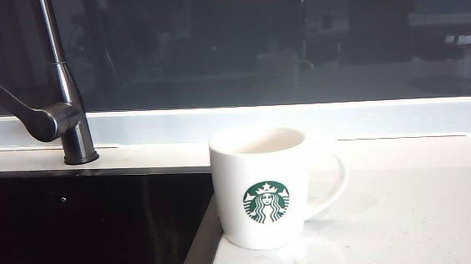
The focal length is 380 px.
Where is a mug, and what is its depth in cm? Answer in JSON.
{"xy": [259, 170], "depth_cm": 29.8}
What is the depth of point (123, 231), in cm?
52.1
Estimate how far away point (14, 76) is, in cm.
60.2
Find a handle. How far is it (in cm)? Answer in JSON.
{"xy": [316, 206], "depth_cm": 35.8}
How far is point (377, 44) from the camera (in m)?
0.55
